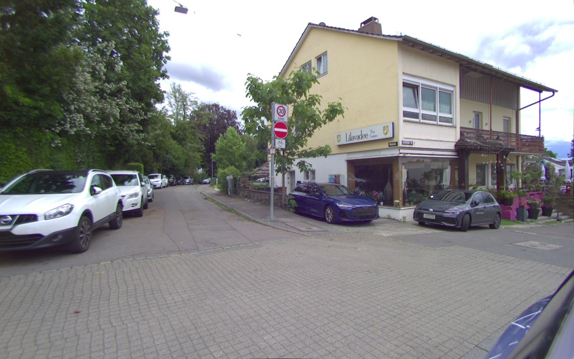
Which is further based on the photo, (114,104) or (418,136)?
(418,136)

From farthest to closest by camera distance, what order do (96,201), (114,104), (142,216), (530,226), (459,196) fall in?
(530,226), (459,196), (114,104), (142,216), (96,201)

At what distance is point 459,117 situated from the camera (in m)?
14.2

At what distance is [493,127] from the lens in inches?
740

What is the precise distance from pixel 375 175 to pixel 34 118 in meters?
15.6

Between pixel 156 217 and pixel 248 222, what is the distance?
3323mm

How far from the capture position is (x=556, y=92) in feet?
62.3

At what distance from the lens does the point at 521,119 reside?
1787cm

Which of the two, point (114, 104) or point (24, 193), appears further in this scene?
point (114, 104)

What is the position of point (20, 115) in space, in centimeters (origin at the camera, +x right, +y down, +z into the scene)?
(-701, -157, 793)

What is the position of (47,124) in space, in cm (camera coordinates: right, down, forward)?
(-742, -157, 935)

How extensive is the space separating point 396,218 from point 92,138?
12.8 m

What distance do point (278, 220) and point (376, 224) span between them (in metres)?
3.60

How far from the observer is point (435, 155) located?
43.4 ft

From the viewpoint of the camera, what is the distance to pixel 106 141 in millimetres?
12872

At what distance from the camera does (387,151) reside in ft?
41.6

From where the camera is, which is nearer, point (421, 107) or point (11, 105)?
point (11, 105)

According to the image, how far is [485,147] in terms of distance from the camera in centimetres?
1457

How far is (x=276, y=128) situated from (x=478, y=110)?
14.7 metres

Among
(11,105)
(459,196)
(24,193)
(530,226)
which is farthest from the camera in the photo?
(530,226)

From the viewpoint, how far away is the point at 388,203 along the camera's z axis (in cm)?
1317

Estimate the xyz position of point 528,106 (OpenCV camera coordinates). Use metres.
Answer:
(16.85, -4.64, 20.43)

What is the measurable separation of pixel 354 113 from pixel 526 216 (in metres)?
10.7
